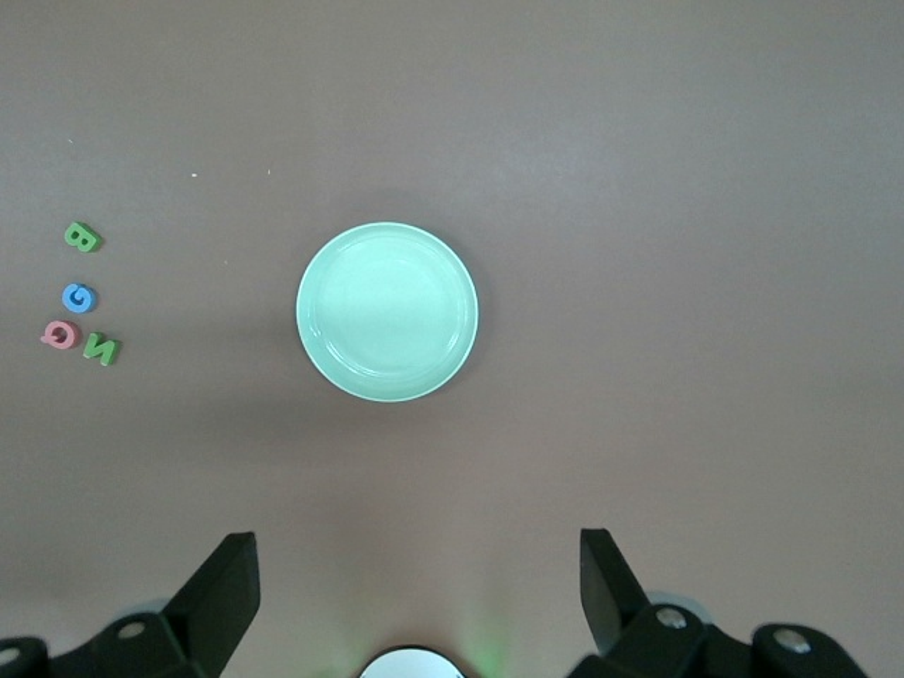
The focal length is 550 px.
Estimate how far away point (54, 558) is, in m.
0.68
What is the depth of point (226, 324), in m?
0.62
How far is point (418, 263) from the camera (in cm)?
60.7
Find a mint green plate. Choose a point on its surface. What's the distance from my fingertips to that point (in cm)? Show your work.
Where the fingertips would meet: at (419, 540), depth ~ 16.4 cm
Mint green plate: at (387, 312), depth ~ 61.8 cm
Ahead = object depth - fingertip depth = 61.8 - 16.4 = 45.4 cm
Right of the fingertips ~ -6.5 cm
Down from the fingertips ~ -9.2 cm
Straight-line distance = sqrt(ahead**2 + right**2 + down**2) = sqrt(45.4**2 + (-6.5)**2 + (-9.2)**2) = 46.8 cm
